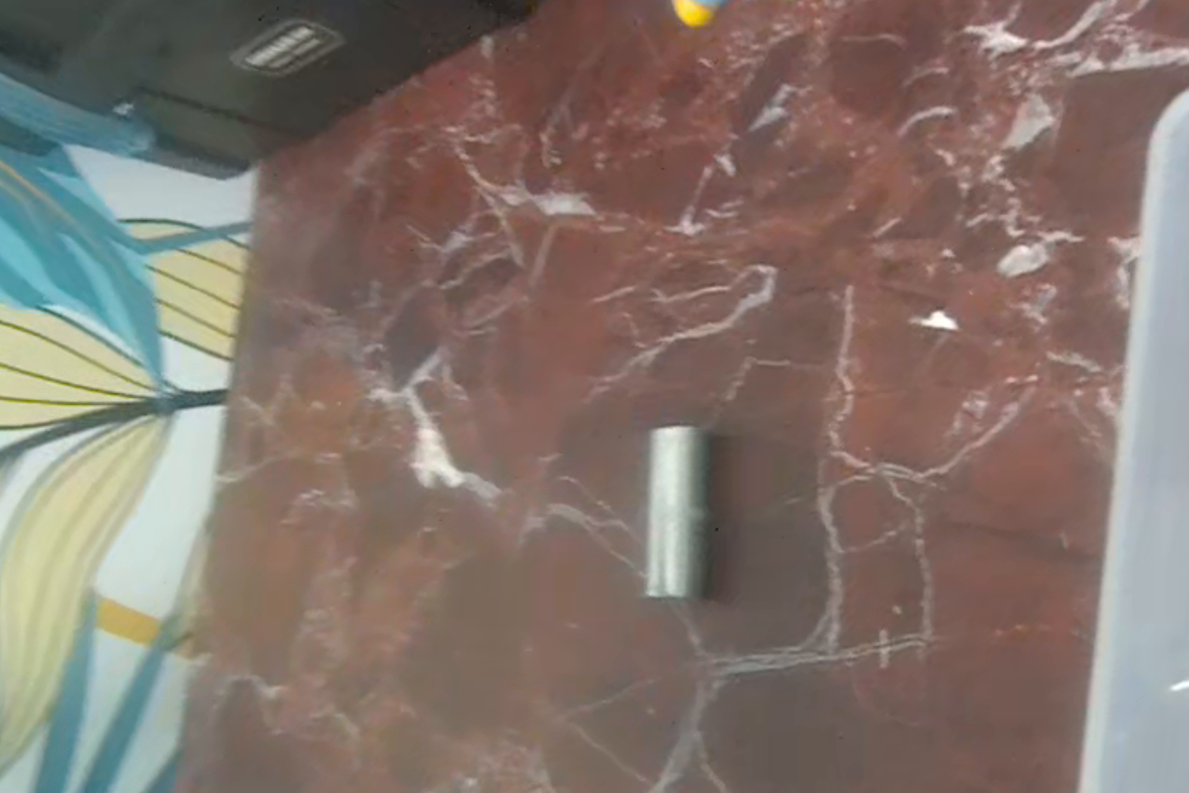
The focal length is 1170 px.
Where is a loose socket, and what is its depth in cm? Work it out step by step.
Location: (681, 515)
Opposite edges: (674, 598), (678, 427)
Size in pixels = √((678 - 674)² + (598 - 427)²) = 171 px
Actual size ≈ 4.7 cm
Distance from the camera = focal length · actual size / size in pixels = 1170 · 4.7 / 171 = 32.2 cm
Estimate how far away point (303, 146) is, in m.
0.591
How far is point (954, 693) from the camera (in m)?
0.288
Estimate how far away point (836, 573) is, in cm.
31.8
